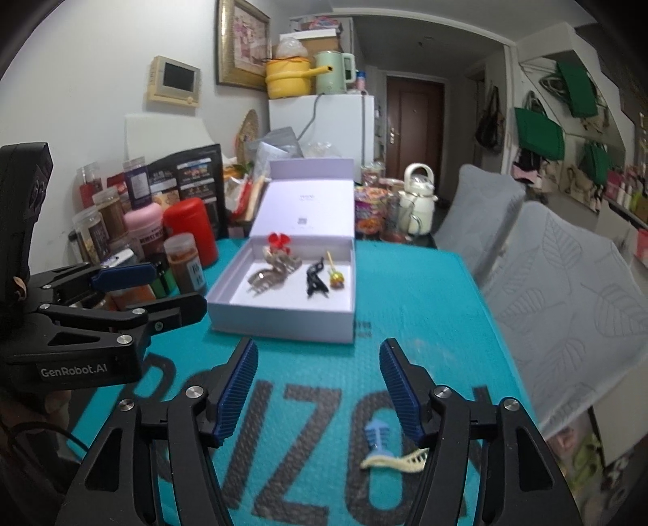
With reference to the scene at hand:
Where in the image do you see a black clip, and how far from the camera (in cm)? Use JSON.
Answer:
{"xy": [315, 277], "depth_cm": 45.5}

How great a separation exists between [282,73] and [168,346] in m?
1.163

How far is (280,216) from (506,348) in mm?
517

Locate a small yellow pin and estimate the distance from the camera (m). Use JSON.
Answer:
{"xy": [336, 279], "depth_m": 0.445}

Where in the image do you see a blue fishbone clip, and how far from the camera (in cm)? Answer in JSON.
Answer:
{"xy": [377, 435], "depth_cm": 22.3}

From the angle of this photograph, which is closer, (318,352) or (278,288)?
(318,352)

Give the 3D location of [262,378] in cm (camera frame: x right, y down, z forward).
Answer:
(-7.2, 13.3, 29.9)

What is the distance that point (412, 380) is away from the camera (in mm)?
86

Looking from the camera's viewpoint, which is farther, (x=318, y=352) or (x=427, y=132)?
(x=427, y=132)

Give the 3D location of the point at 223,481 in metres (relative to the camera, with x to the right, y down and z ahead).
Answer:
(-0.098, 0.213, 0.180)

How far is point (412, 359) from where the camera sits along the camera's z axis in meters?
0.316

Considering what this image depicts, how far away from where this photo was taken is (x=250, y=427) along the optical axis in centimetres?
24.0

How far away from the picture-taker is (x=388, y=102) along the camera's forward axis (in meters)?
3.036

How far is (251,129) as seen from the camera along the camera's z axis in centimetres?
78.7

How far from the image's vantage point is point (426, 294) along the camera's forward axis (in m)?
0.428

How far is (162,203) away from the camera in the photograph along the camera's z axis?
1.656 feet

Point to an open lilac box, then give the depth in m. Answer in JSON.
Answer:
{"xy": [284, 320], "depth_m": 0.340}

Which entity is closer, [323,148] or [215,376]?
[215,376]

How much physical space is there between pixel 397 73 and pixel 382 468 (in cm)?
415.7

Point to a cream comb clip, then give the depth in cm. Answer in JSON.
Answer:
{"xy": [395, 461], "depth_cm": 18.7}

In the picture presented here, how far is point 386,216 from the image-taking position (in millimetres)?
629

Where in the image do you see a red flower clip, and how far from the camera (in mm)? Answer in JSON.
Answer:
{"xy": [280, 240], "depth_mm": 479}

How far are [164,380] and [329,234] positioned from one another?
1.323 feet
